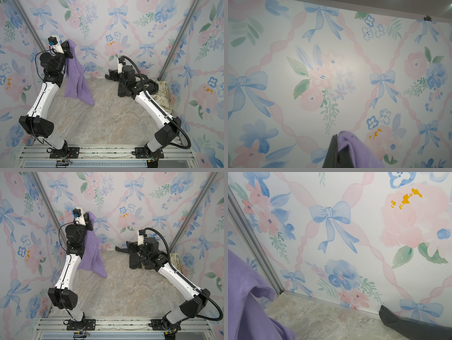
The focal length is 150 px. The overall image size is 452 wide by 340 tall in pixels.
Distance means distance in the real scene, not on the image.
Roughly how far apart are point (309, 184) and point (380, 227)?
0.228m

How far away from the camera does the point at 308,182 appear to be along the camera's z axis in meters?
0.469

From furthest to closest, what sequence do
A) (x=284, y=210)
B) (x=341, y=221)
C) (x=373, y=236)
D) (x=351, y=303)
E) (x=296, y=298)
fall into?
(x=296, y=298), (x=351, y=303), (x=284, y=210), (x=341, y=221), (x=373, y=236)

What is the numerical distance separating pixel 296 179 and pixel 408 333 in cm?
56.1

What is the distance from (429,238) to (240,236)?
0.708 meters

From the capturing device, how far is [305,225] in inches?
21.88

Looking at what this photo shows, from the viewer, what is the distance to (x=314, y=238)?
0.565 m

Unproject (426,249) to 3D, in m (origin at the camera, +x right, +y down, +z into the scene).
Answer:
(0.233, -0.017, 0.375)

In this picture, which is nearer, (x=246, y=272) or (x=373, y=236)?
(x=246, y=272)

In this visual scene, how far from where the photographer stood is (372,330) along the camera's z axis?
0.525m

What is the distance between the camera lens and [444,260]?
362 mm

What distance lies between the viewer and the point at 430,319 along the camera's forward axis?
1.565 feet

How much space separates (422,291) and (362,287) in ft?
0.720

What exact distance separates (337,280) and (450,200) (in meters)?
0.451

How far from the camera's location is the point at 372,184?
378 millimetres

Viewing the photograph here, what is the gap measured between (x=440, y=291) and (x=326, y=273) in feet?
1.374

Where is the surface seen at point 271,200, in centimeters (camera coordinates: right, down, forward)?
(-21.8, -16.9, 57.6)

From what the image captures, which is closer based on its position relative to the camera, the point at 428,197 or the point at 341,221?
the point at 428,197

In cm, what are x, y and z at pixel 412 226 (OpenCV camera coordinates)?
(18.6, -7.0, 37.0)

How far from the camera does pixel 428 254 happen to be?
0.379m

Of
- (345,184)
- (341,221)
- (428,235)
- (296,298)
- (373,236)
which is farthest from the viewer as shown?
(296,298)

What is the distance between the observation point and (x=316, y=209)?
50.2 cm

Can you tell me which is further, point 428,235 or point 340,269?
point 340,269
